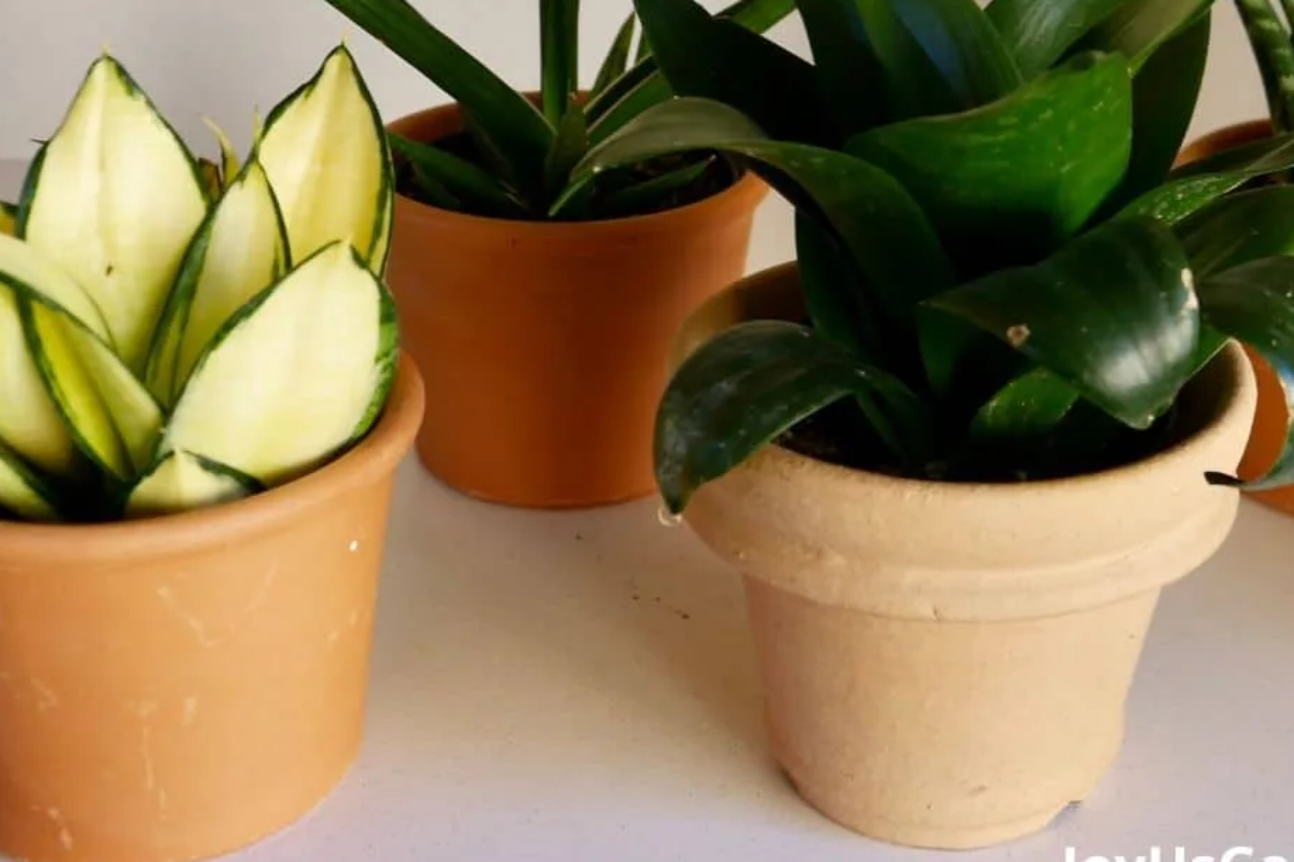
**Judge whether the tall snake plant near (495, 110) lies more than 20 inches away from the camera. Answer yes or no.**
yes

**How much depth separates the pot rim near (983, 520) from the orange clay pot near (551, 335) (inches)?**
5.6

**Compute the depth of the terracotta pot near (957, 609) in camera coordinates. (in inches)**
23.4

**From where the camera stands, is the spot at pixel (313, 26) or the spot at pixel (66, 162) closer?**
spot at pixel (66, 162)

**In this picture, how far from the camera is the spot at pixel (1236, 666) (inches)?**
27.2

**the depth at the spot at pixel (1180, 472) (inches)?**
23.5

